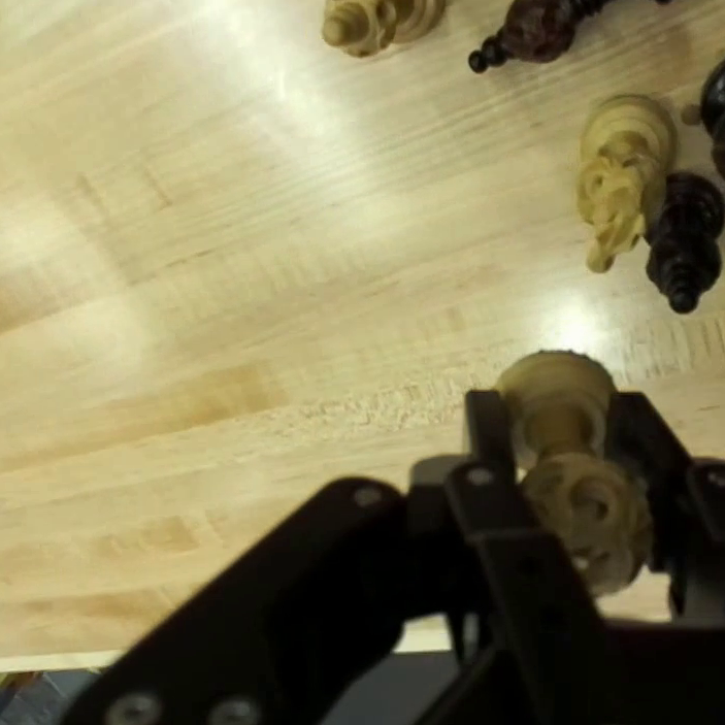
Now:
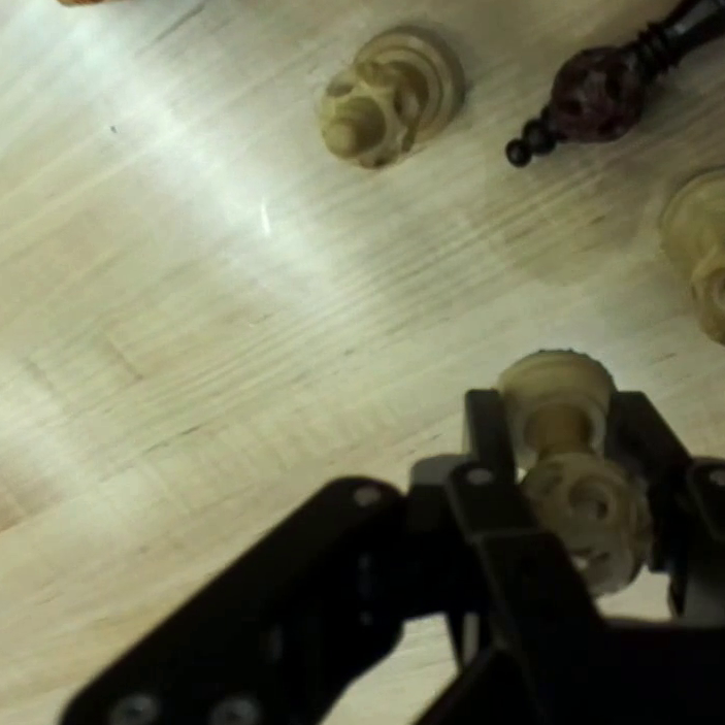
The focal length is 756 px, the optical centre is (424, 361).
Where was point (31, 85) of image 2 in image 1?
out of view
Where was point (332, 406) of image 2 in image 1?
[317, 248]
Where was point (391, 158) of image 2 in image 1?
[373, 52]
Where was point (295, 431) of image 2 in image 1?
[286, 264]
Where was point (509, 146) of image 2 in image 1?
[471, 56]
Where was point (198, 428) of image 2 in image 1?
[211, 252]
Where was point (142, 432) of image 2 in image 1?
[166, 249]
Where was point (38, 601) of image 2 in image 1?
[68, 380]
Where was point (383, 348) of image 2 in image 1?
[361, 205]
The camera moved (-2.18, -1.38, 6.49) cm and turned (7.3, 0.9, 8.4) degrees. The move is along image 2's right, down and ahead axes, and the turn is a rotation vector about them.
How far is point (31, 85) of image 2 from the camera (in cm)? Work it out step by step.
Match in image 1: out of view, so can't triangulate
Estimated depth ~ 21.0 cm
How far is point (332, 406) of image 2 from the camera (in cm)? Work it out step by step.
Match in image 1: (317, 248)
Lens distortion: small
Without the rotation = (317, 248) rotated by (-7.3, -0.9, -8.4) degrees = (298, 362)
Disparity in y = 362 - 406 = -44 px
Pixels from centre = 362 - 361 = 1 px
Depth = (focal length * move down - pixels from centre * move ahead) / disparity = (756 * (-1.38) - 1 * 6.49) / (-44) = (-1043.28 - 6.49) / (-44) = -1049.77 / (-44) = 23.9 cm
